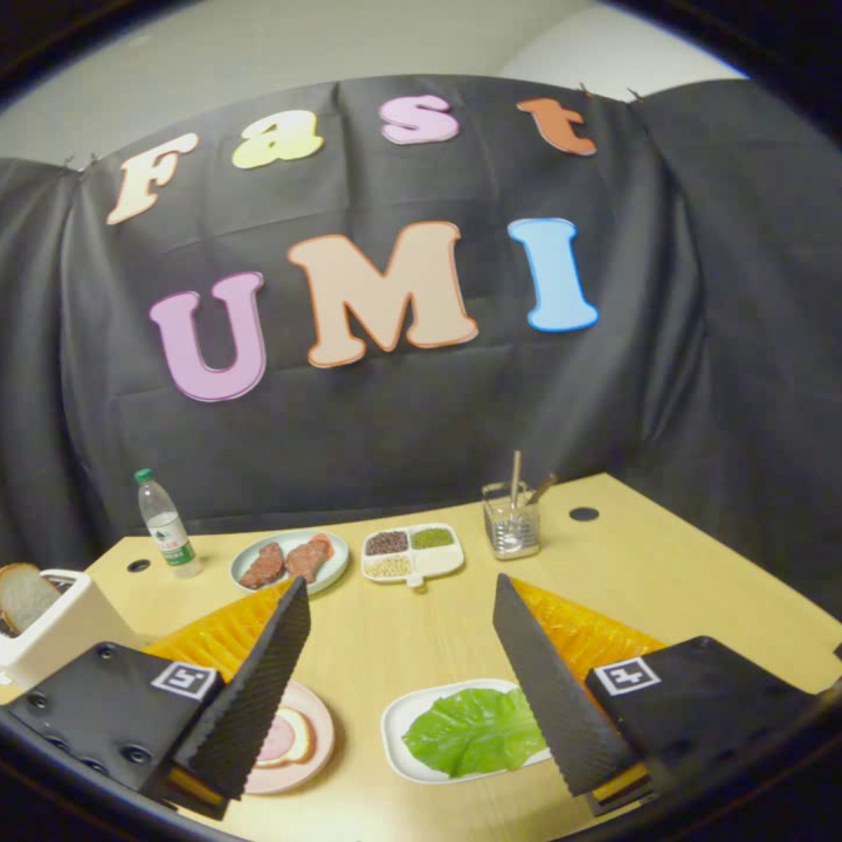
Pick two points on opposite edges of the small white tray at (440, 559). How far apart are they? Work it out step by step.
Actual size ≈ 16.1 cm
Edges: (360, 564), (462, 549)
Apparent size = √((462 − 360)² + (564 − 549)²) = 103 px
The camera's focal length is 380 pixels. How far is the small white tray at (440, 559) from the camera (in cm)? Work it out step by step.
Depth = focal length × actual size ÷ apparent size = 380 × 16.1 ÷ 103 = 59.4 cm
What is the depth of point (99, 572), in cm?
57.6
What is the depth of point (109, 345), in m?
0.730
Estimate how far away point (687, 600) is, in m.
0.337
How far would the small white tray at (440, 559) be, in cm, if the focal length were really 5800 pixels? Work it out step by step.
Depth = focal length × actual size ÷ apparent size = 5800 × 16.1 ÷ 103 = 906.6 cm
